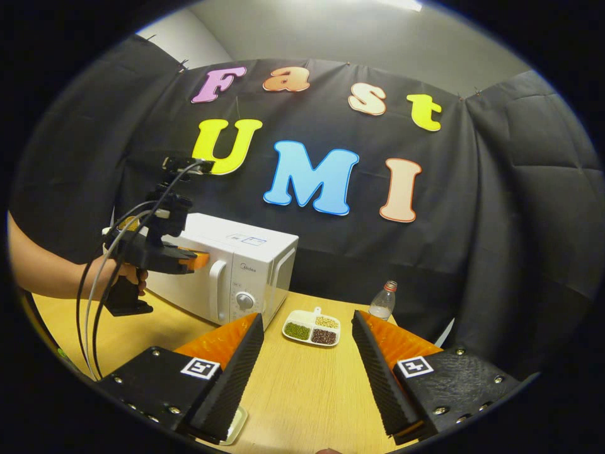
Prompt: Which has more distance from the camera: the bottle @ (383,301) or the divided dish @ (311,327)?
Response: the divided dish

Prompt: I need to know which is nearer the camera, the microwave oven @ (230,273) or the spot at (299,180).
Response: the microwave oven @ (230,273)

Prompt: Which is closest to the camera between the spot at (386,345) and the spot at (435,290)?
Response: the spot at (386,345)

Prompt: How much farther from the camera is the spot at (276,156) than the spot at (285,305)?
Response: around 13.8 cm

